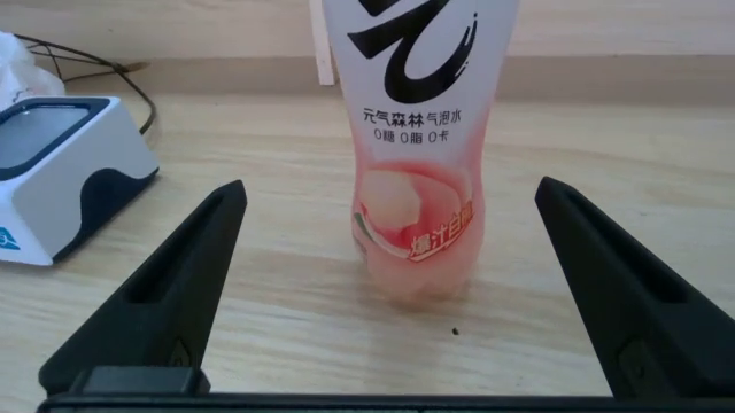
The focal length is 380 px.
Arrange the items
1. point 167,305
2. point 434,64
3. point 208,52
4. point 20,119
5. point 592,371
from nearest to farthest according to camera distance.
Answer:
point 167,305
point 434,64
point 592,371
point 20,119
point 208,52

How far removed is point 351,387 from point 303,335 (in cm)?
3.8

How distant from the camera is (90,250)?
25.9 cm

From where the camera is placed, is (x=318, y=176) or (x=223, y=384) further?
(x=318, y=176)

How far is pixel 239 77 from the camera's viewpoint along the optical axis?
493 millimetres

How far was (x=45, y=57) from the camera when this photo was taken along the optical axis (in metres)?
0.620

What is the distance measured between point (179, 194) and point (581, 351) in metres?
0.289

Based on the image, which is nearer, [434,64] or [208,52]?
[434,64]

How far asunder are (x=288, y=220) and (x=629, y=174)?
24.4 cm

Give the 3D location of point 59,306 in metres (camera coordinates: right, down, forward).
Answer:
(-0.183, 0.059, 0.224)

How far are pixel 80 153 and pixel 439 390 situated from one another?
0.265 meters

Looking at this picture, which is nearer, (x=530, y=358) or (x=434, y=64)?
(x=434, y=64)

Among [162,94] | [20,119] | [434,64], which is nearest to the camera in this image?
[434,64]

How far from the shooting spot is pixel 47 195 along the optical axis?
9.14 inches

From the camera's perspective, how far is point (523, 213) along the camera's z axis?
24.7 centimetres

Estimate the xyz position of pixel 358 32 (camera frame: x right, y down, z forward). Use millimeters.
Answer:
(-2, -53, 112)

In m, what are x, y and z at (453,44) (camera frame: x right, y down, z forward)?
(0.026, -0.048, 0.110)

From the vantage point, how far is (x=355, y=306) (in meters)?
0.205

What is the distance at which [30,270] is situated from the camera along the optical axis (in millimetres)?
249

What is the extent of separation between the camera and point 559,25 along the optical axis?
1.384ft

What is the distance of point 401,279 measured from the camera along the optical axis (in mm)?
182

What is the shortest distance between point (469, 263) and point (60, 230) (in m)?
0.253

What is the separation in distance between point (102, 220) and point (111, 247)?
1.04 inches
